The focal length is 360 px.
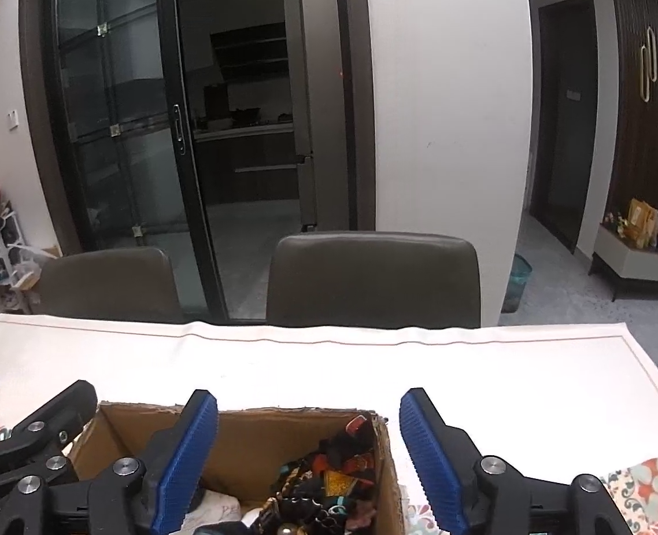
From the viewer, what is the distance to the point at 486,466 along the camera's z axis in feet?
0.237

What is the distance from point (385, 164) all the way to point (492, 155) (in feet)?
1.347

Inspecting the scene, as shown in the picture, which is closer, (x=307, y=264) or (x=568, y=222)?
(x=307, y=264)

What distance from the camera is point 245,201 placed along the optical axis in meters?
3.432

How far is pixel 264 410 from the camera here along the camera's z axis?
24.0 centimetres

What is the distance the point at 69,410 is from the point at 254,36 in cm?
349.4

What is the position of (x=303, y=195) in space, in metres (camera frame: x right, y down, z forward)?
(-0.114, -0.327, 1.602)

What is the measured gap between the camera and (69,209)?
1.475 m

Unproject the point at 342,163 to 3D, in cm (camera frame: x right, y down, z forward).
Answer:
(6.0, -43.8, 145.7)

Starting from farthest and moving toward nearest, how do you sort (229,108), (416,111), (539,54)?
(229,108), (539,54), (416,111)

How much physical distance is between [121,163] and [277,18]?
222.7 centimetres

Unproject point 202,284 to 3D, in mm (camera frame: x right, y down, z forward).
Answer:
(-615, 78, 1658)

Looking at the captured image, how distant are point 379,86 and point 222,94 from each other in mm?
2718

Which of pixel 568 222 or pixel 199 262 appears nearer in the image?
pixel 199 262

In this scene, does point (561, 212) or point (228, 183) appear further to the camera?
point (228, 183)

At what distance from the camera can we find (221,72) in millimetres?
3014

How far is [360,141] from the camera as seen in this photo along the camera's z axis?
3.956ft

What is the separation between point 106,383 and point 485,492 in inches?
21.94

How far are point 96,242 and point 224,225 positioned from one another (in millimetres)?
1480

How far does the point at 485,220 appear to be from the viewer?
1307 millimetres

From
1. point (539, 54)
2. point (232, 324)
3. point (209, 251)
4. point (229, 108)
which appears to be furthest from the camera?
point (229, 108)

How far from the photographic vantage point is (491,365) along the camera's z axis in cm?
47.1

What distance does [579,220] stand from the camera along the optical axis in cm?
234.9
